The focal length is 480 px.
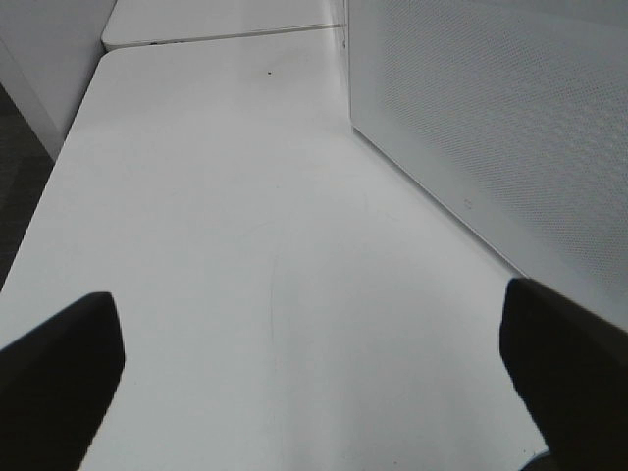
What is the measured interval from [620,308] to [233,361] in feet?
0.902

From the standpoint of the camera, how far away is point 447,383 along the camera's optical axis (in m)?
0.352

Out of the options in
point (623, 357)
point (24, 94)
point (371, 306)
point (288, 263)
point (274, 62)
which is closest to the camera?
point (623, 357)

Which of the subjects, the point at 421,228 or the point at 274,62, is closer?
the point at 421,228

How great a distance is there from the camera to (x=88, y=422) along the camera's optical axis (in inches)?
4.15

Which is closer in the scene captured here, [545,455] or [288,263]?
[545,455]

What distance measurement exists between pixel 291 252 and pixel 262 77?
0.290 metres

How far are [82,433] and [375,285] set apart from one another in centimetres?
32.5

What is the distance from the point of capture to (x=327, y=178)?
50.1 cm

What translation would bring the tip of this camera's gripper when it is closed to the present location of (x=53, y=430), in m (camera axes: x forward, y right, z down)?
(-0.028, -0.049, 0.009)

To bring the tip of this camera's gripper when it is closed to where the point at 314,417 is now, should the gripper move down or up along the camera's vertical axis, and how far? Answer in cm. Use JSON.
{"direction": "down", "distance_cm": 11.2}

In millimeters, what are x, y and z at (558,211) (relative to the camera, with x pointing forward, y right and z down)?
(330, 167, -2)

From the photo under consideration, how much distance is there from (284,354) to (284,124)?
0.285 metres

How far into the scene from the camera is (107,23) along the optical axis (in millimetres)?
764

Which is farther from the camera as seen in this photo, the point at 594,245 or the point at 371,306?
the point at 371,306

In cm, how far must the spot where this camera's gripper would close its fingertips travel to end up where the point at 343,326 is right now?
27.6

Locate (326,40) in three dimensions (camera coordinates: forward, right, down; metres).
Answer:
(0.674, 0.019, -0.240)

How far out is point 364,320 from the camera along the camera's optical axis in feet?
1.281

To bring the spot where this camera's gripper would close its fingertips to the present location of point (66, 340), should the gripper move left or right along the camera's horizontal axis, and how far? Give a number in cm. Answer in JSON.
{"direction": "left", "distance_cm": 4.9}

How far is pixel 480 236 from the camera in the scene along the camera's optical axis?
42.8 centimetres

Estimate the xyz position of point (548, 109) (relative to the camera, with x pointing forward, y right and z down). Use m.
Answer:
(0.301, 0.145, -0.065)

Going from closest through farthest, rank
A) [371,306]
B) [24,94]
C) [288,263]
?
[371,306], [288,263], [24,94]

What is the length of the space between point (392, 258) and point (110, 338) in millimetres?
334

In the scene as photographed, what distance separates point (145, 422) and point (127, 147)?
0.324 m

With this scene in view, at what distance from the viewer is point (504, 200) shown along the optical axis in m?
0.375

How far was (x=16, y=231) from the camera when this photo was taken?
4.593 ft

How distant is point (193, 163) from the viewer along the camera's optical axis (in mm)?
535
